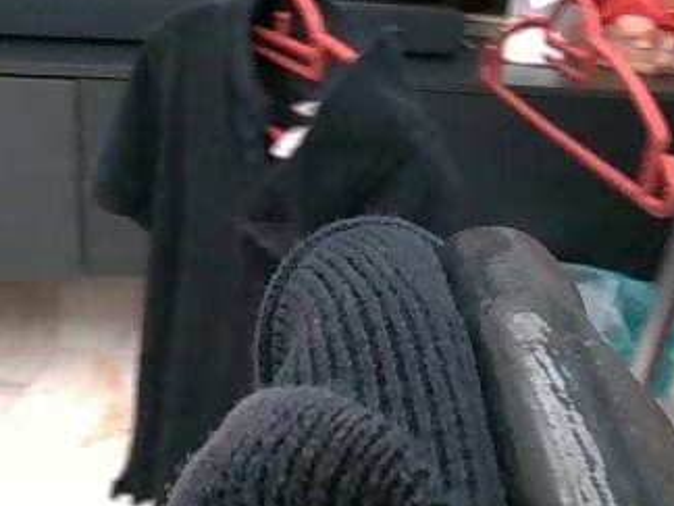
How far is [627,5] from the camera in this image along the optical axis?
4.765 ft

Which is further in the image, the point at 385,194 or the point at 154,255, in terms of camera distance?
the point at 154,255

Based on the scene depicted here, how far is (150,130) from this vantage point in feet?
2.164

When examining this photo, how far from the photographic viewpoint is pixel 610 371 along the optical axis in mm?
69

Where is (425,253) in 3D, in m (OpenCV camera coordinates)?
(0.008, 0.000, 0.079)

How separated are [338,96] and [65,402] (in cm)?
99.9

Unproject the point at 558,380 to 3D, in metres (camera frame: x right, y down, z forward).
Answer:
(0.017, 0.010, 0.067)

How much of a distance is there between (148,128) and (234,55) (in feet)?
0.460

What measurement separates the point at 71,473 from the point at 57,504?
6.2 centimetres

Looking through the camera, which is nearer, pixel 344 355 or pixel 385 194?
pixel 344 355

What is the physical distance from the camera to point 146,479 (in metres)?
0.836

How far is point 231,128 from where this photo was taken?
0.568m

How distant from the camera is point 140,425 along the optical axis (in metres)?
0.796

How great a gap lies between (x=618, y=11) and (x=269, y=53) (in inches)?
42.62

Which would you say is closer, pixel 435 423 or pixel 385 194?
pixel 435 423

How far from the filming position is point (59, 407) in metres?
1.303

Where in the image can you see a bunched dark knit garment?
(338, 407)

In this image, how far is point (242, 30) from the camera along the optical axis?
21.24 inches
